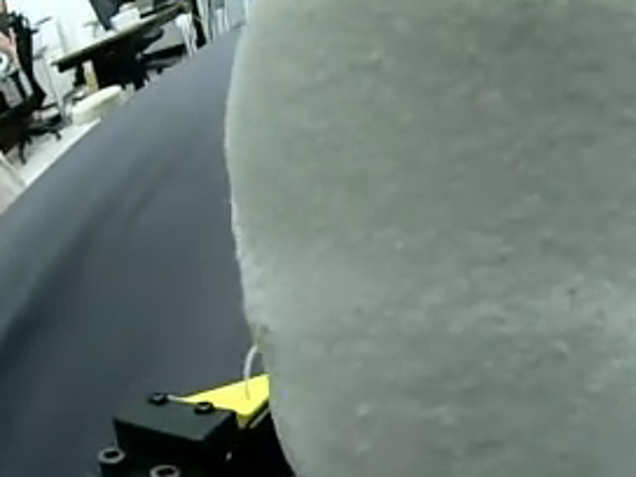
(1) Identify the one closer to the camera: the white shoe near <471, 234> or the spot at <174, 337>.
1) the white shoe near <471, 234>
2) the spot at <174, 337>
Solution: 1
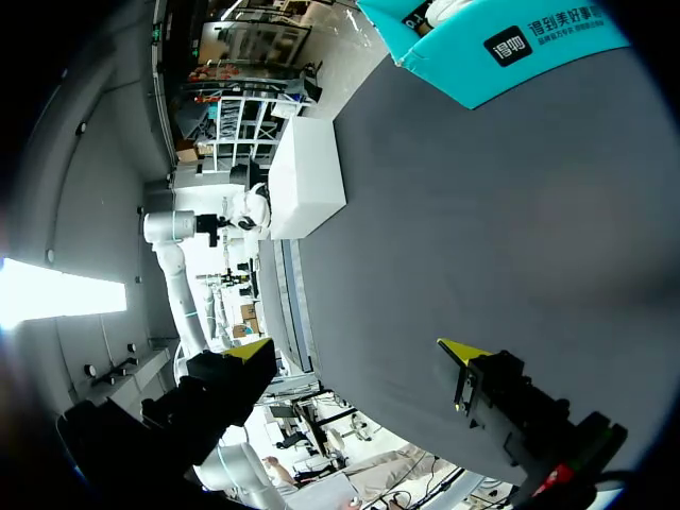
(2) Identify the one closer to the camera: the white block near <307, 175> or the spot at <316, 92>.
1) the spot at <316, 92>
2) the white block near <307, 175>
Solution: 2
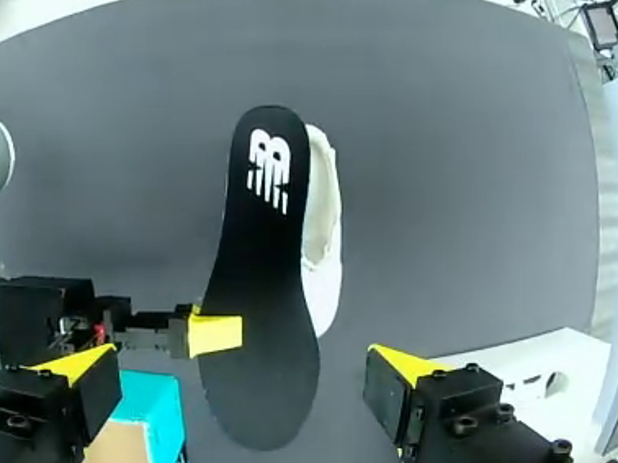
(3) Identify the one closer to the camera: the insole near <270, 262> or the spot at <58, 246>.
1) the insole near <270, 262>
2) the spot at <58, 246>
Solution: 1
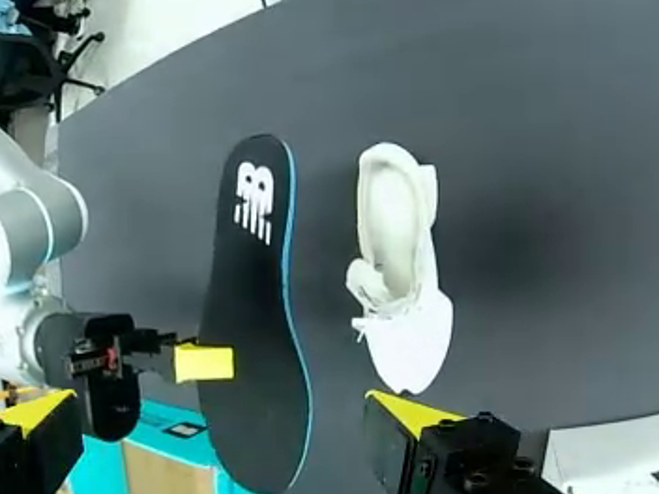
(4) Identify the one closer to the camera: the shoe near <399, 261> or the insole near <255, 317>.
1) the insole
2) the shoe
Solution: 1
